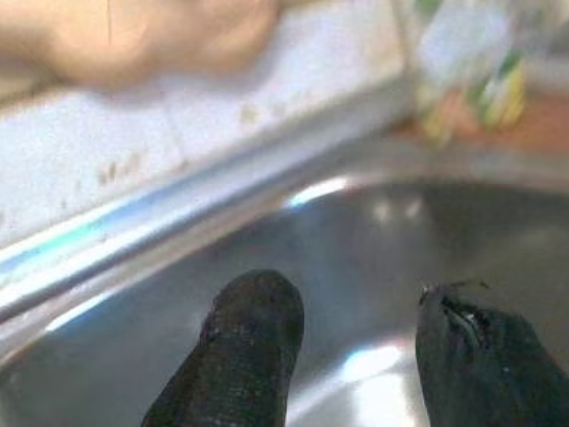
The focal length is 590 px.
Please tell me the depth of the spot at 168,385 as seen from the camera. 6.9 cm
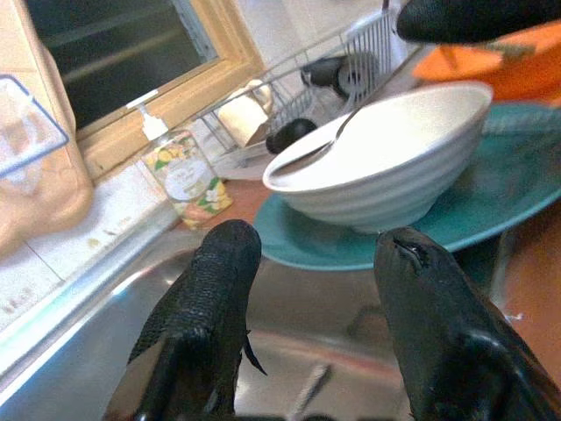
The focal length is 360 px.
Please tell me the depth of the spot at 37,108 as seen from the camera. 43.6 cm
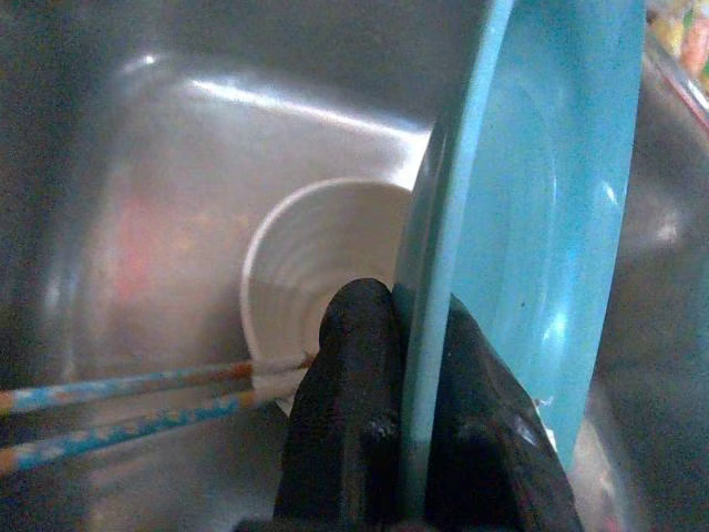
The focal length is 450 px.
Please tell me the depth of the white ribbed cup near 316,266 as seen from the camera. 29.0 cm
